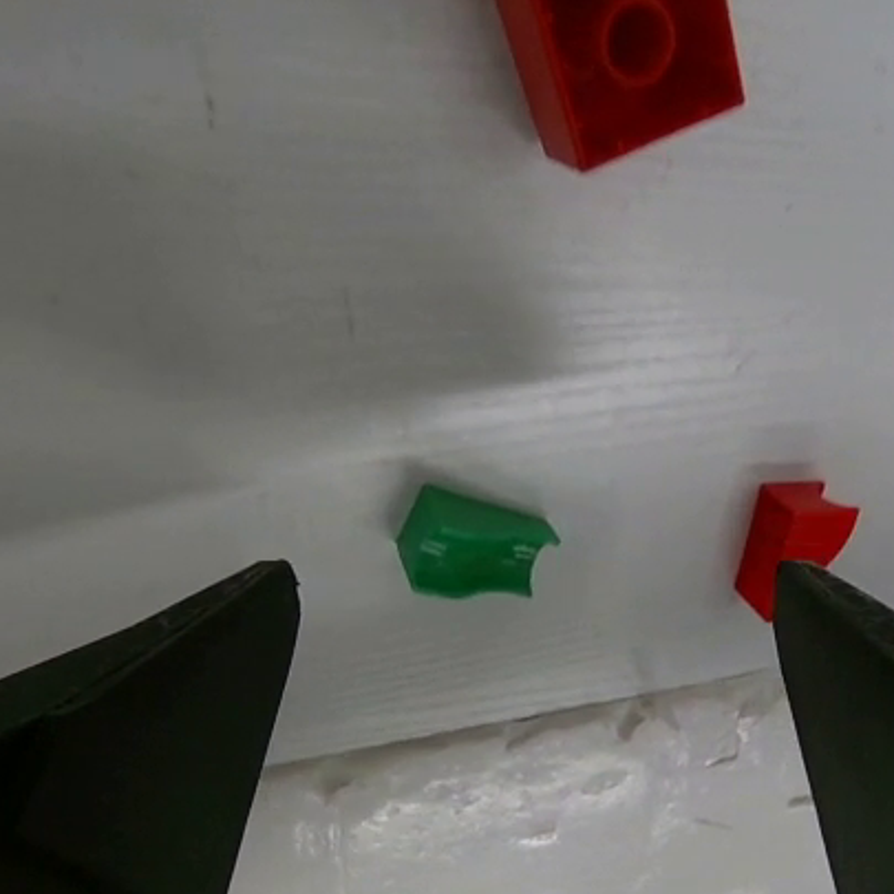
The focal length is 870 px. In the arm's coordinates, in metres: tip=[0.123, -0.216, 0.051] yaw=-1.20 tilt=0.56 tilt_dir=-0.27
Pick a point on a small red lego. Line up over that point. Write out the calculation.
Small red lego: pixel (800, 526)
Where the gripper would land: (465, 480)
Error right in the picture ≈ 0.078 m
Error up in the picture ≈ -0.020 m
Picture right, in the arm's axes = (cos(yaw), sin(yaw)) = (cos(-1.20), sin(-1.20)) = (0.362, -0.932)
Picture up, in the arm's axes = (-sin(yaw), cos(yaw)) = (0.932, 0.362)
Move = error right × picture right + error up × picture up = 0.078 × (0.362, -0.932) + (-0.020) × (0.932, 0.362) = (0.010, -0.080) m
Goal = tip + move = (0.123, -0.216) + (0.010, -0.080) = (0.133, -0.296) m
Length of the move = √(0.010² + (-0.080)²) = 0.081 m
Lined up before moving (within 0.02 m)? 0.081 ≥ 0.02, so no
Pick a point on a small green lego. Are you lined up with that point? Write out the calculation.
Small green lego: pixel (464, 548)
Where the gripper would land: (465, 480)
Error right in the picture ≈ -0.004 m
Error up in the picture ≈ -0.009 m
Picture right, in the arm's axes = (cos(yaw), sin(yaw)) = (cos(-1.20), sin(-1.20)) = (0.362, -0.932)
Picture up, in the arm's axes = (-sin(yaw), cos(yaw)) = (0.932, 0.362)
Move = error right × picture right + error up × picture up = -0.004 × (0.362, -0.932) + (-0.009) × (0.932, 0.362) = (-0.010, 0.000) m
Goal = tip + move = (0.123, -0.216) + (-0.010, 0.000) = (0.113, -0.216) m
Length of the move = √((-0.010)² + 0.000²) = 0.010 m
Lined up (within 0.02 m)? 0.010 < 0.02, so yes
